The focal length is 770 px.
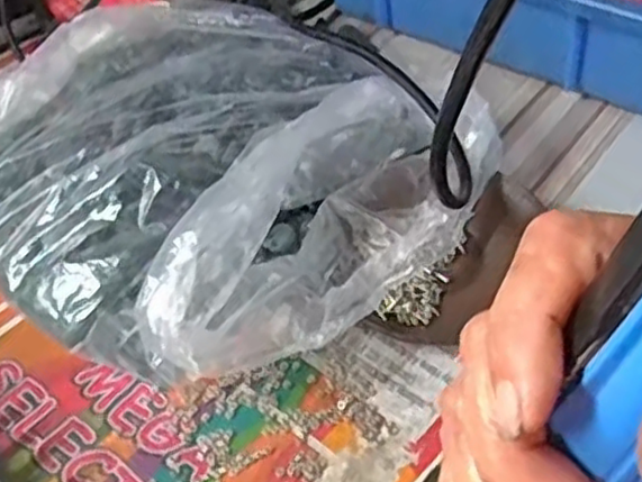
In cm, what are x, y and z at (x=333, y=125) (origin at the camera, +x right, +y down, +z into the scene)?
(0.7, -6.5, 43.1)

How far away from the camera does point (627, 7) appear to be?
0.416m

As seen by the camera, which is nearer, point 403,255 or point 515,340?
point 515,340

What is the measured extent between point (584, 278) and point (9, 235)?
339mm

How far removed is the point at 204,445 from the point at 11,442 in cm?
9.2

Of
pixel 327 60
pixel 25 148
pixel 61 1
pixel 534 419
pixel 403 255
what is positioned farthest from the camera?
pixel 61 1

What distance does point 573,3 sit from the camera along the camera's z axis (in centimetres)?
43.6

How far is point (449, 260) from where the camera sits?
0.396 metres

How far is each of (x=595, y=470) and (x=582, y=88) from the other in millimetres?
374

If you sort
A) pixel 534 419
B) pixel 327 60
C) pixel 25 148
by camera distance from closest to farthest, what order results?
pixel 534 419, pixel 25 148, pixel 327 60

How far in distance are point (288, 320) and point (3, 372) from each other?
0.501ft

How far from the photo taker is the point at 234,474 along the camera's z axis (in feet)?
1.099

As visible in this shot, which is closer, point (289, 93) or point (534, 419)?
point (534, 419)

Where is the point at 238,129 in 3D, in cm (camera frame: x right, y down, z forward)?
(-4.5, -6.1, 42.8)

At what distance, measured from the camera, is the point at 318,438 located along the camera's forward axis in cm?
34.3

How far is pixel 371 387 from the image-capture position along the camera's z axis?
0.358 meters

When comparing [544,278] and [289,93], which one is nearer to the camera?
[544,278]

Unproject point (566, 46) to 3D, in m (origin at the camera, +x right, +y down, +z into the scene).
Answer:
(0.150, -0.119, 0.470)

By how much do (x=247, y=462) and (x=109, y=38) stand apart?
0.845 ft

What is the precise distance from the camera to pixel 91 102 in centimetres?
44.2

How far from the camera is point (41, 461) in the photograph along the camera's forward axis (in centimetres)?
35.3

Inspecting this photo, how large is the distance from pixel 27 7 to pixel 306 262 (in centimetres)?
39.8

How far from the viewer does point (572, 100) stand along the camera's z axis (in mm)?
493
